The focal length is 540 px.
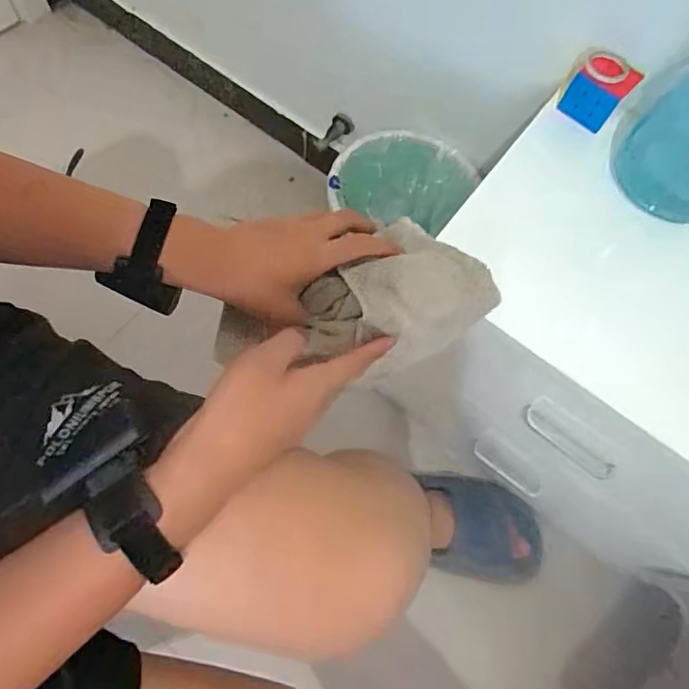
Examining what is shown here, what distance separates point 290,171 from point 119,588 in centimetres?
91.3

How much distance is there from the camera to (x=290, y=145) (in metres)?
1.121

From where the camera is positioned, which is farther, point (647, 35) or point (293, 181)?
point (293, 181)

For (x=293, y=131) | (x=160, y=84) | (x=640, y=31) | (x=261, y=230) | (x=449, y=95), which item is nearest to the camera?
(x=261, y=230)

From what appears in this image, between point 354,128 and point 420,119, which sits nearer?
point 420,119

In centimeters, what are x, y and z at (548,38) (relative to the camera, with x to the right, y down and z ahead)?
(24.1, -36.5, 59.0)

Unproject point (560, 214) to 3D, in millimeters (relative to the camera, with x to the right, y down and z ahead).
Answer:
(248, -158, 616)

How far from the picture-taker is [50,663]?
13.36 inches

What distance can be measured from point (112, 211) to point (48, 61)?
4.021ft

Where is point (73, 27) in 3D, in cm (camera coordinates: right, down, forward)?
(-69.0, -81.0, 122.4)

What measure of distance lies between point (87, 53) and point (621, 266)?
1330 mm

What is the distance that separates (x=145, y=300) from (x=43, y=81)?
119.9cm

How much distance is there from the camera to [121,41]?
1216 mm

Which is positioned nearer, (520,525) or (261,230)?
(261,230)

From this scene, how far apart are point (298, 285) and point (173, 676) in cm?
30.7

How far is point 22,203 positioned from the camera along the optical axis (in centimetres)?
36.4

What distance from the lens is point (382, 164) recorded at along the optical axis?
86.4 cm

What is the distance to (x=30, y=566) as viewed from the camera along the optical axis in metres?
0.343

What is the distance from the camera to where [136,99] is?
1.249 m

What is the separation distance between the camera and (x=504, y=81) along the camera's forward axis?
697mm

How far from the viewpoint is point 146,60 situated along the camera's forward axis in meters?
1.206

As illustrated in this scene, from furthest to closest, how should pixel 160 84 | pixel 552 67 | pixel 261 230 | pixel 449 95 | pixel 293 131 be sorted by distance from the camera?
pixel 160 84 → pixel 293 131 → pixel 449 95 → pixel 552 67 → pixel 261 230

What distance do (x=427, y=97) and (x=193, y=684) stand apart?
2.488 feet
